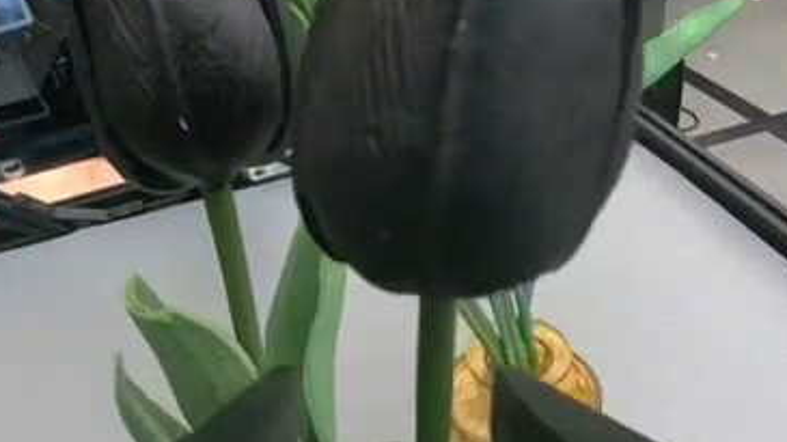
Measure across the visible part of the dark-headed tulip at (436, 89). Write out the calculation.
Real size ≈ 3.9 cm
Edges: (296, 89), (634, 89)
Size in the image = 634 − 296 = 338 px
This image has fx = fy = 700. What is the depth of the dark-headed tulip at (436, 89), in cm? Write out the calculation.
Distance = focal length × real size ÷ size in the image = 700 × 3.9 ÷ 338 = 8.1 cm
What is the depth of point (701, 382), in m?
0.39
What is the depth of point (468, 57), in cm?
7.3
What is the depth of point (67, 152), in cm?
272.3
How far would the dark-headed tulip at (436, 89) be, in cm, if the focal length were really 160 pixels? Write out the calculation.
Distance = focal length × real size ÷ size in the image = 160 × 3.9 ÷ 338 = 1.8 cm
